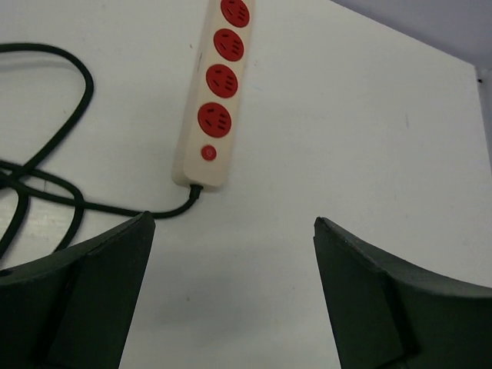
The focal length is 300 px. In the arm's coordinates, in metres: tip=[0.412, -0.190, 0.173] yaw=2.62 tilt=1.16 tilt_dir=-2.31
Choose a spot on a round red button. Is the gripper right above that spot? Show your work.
Round red button: pixel (209, 153)
Where the gripper would land: (167, 238)
Offset right in the image ≈ 0.029 m
Offset up in the image ≈ 0.079 m
Image right, in the arm's axes = (cos(yaw), sin(yaw)) = (cos(2.62), sin(2.62)) = (-0.867, 0.498)
Image up, in the arm's axes = (-sin(yaw), cos(yaw)) = (-0.498, -0.867)
Move = offset right · image right + offset up · image up = 0.029 · (-0.867, 0.498) + 0.079 · (-0.498, -0.867) = (-0.064, -0.054) m
Target = tip + move = (0.412, -0.190) + (-0.064, -0.054) = (0.348, -0.244) m
Length of the move = √((-0.064)² + (-0.054)²) = 0.084 m
Lined up (within 0.02 m)? 0.084 ≥ 0.02, so no
